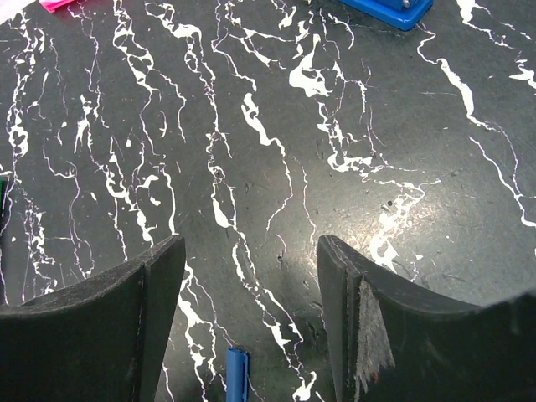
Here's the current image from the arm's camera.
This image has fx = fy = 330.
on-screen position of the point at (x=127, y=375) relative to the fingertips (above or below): Below.
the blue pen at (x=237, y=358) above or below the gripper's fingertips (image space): Below.
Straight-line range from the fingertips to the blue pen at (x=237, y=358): 4.6 inches.
